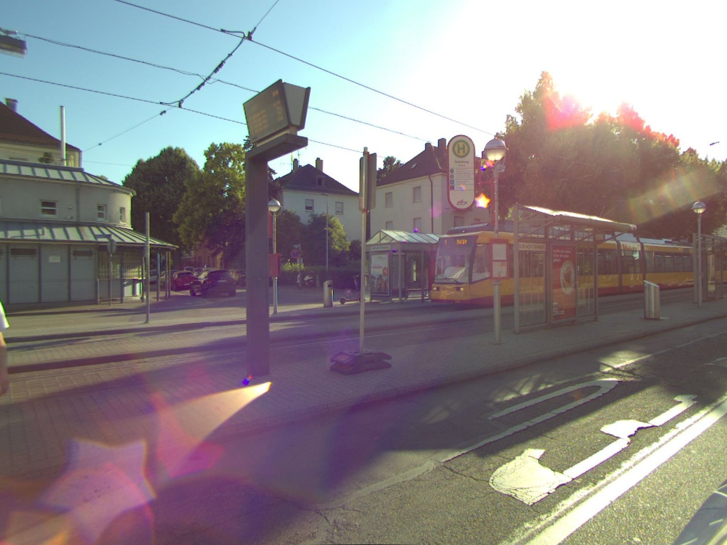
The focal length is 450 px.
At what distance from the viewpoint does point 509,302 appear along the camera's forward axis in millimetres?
18110

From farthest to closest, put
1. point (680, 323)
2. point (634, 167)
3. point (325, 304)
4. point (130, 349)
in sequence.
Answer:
point (634, 167) → point (325, 304) → point (680, 323) → point (130, 349)

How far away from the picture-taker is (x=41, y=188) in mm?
20171

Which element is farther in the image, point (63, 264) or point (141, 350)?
point (63, 264)

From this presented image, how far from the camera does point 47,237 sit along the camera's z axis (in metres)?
18.5

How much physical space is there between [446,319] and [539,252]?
11.6 feet

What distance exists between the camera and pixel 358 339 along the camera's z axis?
9647 mm

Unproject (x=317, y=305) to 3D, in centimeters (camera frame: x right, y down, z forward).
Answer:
(-185, 129, 1818)

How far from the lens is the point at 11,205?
64.0 feet

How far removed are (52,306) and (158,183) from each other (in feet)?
170

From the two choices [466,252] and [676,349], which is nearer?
[676,349]

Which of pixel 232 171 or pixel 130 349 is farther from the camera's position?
pixel 232 171

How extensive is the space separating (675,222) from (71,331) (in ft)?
162

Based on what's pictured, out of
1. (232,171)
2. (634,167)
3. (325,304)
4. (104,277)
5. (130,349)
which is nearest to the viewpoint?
(130,349)

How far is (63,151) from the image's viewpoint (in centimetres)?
3335

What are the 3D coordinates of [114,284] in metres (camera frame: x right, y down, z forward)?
(-11.89, 0.52, 21.65)

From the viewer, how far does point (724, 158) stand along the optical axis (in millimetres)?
45700

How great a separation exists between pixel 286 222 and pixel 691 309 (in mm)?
39243

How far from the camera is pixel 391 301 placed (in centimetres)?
1986

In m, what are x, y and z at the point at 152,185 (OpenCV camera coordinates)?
(-29.11, -11.52, 62.41)

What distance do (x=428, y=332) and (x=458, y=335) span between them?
72cm

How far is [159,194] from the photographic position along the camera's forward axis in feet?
204

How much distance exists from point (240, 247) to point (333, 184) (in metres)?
17.1
